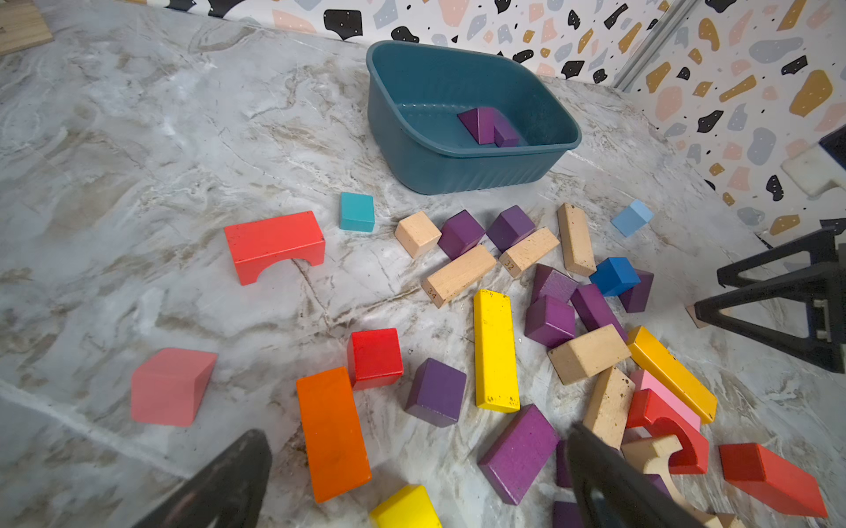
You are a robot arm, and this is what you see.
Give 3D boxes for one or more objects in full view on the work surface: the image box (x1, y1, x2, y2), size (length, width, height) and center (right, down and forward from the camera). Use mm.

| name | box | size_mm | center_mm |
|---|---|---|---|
| pink block | [131, 348, 217, 427] | [36, 32, 15] | [-136, 61, 159] |
| red arch block | [224, 211, 325, 285] | [56, 34, 28] | [-103, -9, 211] |
| natural wooden block | [423, 246, 496, 308] | [70, 25, 16] | [32, 11, 259] |
| blue cube block | [340, 192, 375, 232] | [29, 25, 15] | [-58, -40, 257] |

